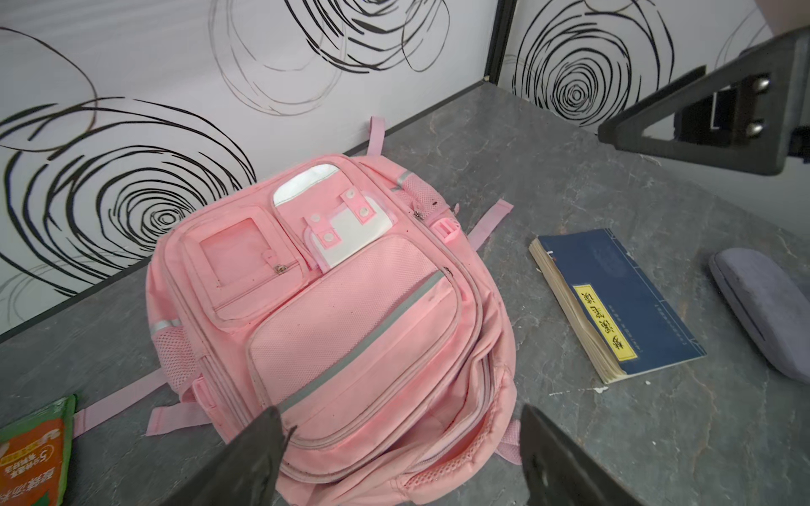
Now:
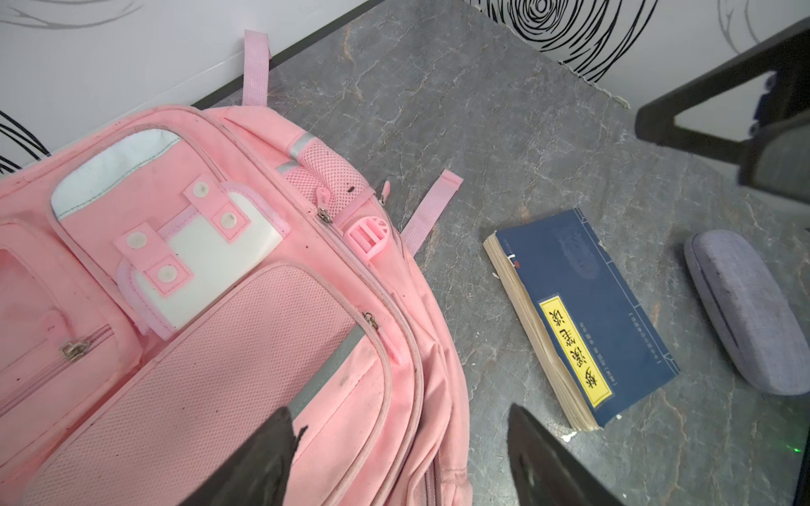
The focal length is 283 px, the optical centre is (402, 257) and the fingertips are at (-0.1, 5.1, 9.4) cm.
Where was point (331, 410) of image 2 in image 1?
[423, 314]
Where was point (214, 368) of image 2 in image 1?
[353, 287]
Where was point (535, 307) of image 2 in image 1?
[569, 288]
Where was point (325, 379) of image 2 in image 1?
[419, 296]
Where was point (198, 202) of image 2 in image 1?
[347, 201]
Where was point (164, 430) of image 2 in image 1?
[324, 315]
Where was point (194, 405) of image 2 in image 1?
[340, 306]
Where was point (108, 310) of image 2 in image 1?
[296, 253]
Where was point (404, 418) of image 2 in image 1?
[469, 331]
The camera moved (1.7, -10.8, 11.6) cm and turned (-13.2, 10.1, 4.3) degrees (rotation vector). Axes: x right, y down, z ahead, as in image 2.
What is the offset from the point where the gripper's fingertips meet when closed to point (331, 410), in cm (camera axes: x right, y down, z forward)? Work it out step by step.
In image 1: (423, 314)
Lens distortion: small
Corrected for the turn = (423, 314) rotated by (13.2, -10.1, -4.3) degrees = (375, 248)
Shift in y = 248 - 410 = -162 px
Pixels from centre = 248 - 257 = -9 px
Depth = (focal length × move down - pixels from centre × move ahead) / shift = (283 × (-10.8) - (-9) × 11.6) / (-162) = (-3056.4 - (-104.4)) / (-162) = -2952 / (-162) = 18.2 cm
Right of the camera ≈ -4.6 cm
Down from the camera ≈ 9.2 cm
From the fingertips = (right, down, depth) - fingertips = (-4.6, 9.2, 18.2) - (-0.1, 5.1, 9.4) = (-4.5, 4.1, 8.8) cm
Would the fingertips close on that exact spot? no
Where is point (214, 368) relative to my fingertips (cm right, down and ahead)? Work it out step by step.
In image 1: (353, 287)
Lens distortion: small
Corrected for the turn = (353, 287) rotated by (13.2, -10.1, -4.3) degrees = (299, 227)
Shift in y = 227 - 368 = -141 px
Pixels from centre = 227 - 257 = -30 px
Depth = (focal length × move down - pixels from centre × move ahead) / shift = (283 × (-10.8) - (-30) × 11.6) / (-141) = (-3056.4 - (-348)) / (-141) = -2708.4 / (-141) = 19.2 cm
Right of the camera ≈ -12.8 cm
Down from the camera ≈ 7.1 cm
From the fingertips = (right, down, depth) - fingertips = (-12.8, 7.1, 19.2) - (-0.1, 5.1, 9.4) = (-12.7, 2.0, 9.8) cm
Would the fingertips close on that exact spot? no
